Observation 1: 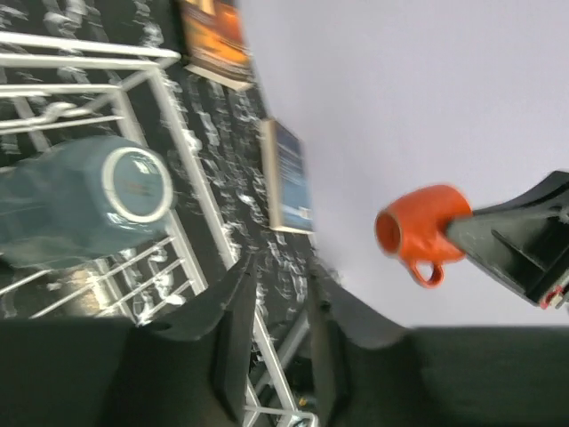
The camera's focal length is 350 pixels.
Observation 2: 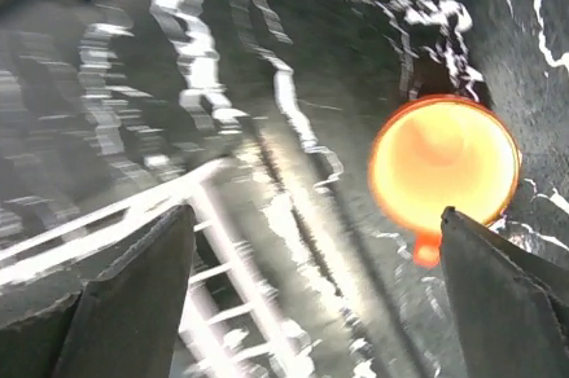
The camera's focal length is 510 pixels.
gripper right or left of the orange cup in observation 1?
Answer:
left
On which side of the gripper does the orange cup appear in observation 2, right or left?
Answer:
right
